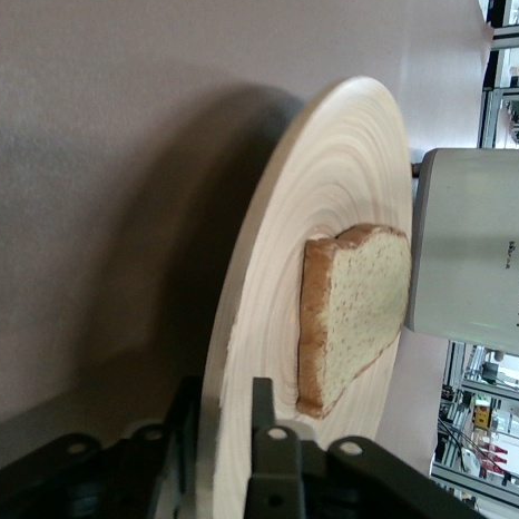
Question: To aim at the bread at (356, 312), where should the TCP go, across and up or down?
Answer: right by 77 millimeters and up by 16 millimeters

Question: How far is the bread at (356, 312) beyond where the jaws currently end, along the gripper axis?
Answer: 117 millimeters

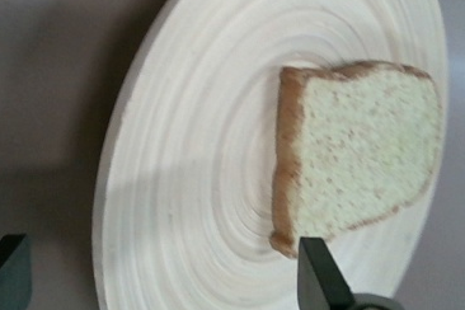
Question: To aim at the bread at (362, 153), where should the TCP go, across and up or down?
Answer: right by 119 millimeters and up by 3 millimeters

Question: How far is the plate at (203, 153) beyond where the jaws currently end, along the gripper axis?
Answer: 92 millimeters

